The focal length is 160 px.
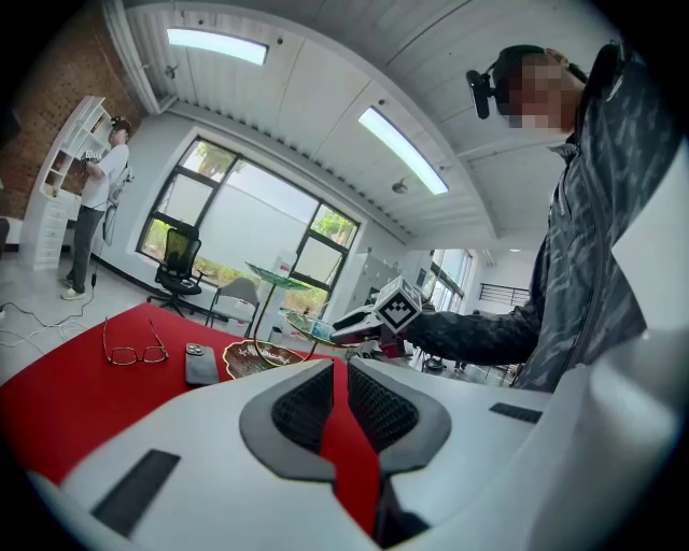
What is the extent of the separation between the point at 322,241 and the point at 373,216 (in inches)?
44.17

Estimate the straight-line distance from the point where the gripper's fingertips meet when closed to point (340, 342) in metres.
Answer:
0.237

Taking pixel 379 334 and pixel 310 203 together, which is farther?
pixel 310 203

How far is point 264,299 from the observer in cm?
209.4

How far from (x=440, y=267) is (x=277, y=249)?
448.0cm

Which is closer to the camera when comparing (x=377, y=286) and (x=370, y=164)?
(x=370, y=164)

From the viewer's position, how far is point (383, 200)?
2.864 m

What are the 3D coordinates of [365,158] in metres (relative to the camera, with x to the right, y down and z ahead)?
(0.322, -1.723, 2.046)

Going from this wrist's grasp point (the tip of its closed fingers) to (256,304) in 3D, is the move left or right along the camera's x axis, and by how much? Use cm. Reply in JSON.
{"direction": "left", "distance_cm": 104.5}

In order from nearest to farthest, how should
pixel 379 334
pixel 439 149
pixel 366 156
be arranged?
pixel 379 334
pixel 439 149
pixel 366 156

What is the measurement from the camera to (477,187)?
1.468 m

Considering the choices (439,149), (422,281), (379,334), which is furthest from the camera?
(422,281)

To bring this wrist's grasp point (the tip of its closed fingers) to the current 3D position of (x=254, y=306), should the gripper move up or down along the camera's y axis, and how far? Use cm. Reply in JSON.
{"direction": "down", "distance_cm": 30.8}

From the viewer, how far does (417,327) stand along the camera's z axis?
0.301 metres

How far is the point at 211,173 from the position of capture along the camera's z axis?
2.061 metres

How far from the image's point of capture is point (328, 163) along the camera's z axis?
236.7 centimetres

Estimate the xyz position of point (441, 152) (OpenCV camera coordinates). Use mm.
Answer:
(1125, -1430, 1417)

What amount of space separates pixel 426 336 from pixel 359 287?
7.860 ft

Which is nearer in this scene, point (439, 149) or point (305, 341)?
point (439, 149)

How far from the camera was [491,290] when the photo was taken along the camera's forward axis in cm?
474.0

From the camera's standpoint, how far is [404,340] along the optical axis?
1.058ft

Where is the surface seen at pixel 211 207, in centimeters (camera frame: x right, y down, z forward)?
(-219.3, -117.0, 215.2)

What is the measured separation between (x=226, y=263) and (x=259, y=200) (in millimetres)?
1230

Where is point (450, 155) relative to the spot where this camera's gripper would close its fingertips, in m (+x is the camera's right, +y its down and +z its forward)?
(1.066, -1.276, 1.118)

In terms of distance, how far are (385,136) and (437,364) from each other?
13.489 ft

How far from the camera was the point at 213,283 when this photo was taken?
232.9 centimetres

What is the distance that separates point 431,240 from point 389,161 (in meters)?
1.883
